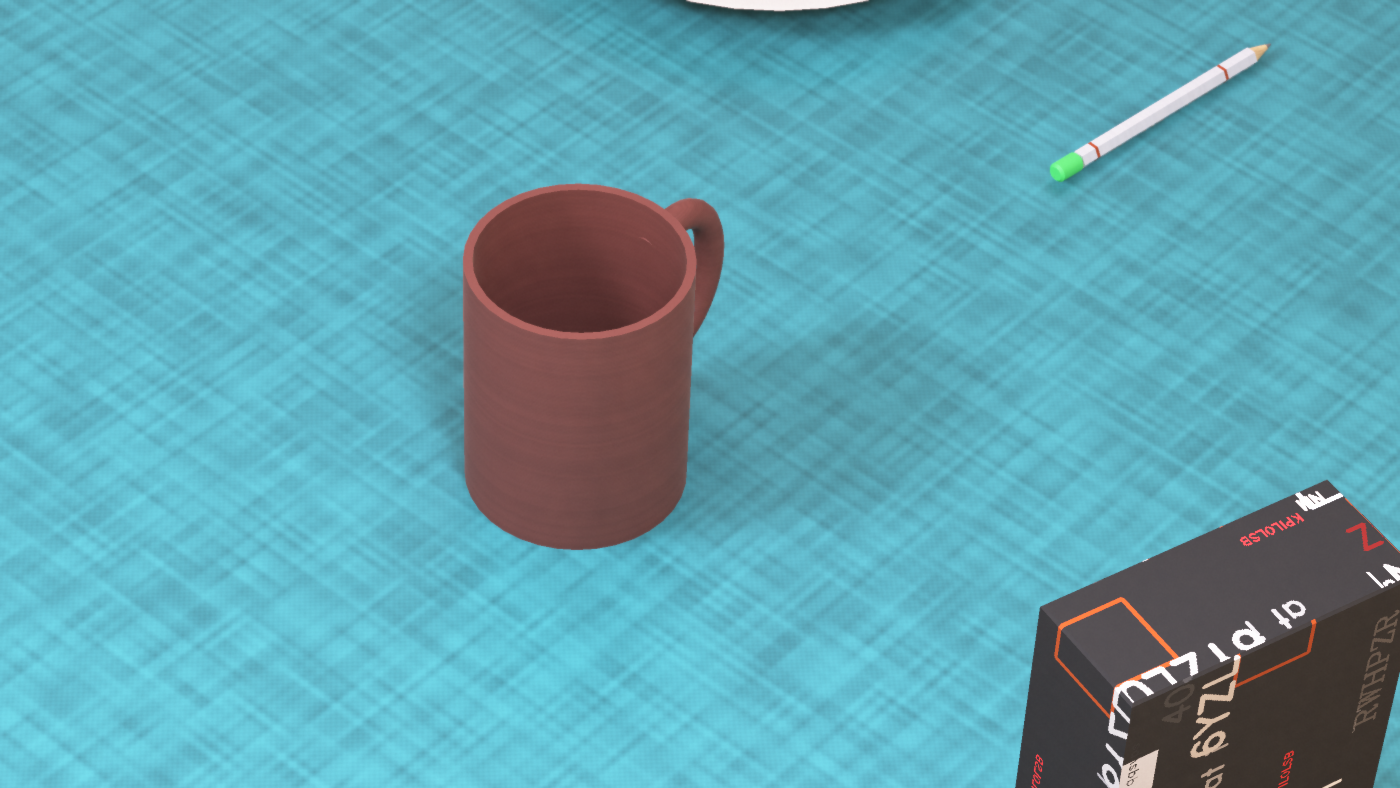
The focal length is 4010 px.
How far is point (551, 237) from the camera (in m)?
1.29
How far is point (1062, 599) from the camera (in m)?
1.04
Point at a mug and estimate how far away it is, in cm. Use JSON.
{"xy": [589, 398], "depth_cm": 124.9}
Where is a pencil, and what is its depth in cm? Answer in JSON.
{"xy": [1155, 113], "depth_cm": 145.6}
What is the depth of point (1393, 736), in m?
1.25
